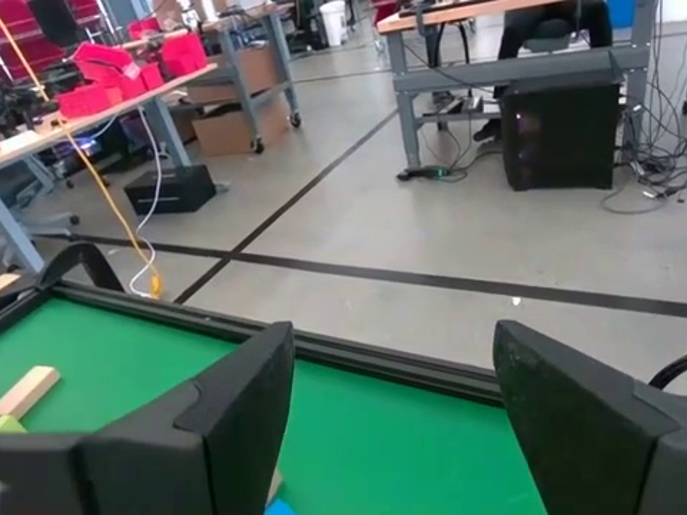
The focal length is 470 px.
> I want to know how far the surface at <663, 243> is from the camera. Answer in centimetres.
The camera is 173.2 cm from the surface at <663, 243>.
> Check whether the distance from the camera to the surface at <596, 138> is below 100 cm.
no
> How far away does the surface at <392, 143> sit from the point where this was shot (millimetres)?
I'd estimate 3286 mm.
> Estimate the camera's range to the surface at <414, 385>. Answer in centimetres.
It's 36.5 cm away.
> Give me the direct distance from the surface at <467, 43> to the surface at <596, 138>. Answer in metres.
It comes to 1.259 m.
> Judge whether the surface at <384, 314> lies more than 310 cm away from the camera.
no
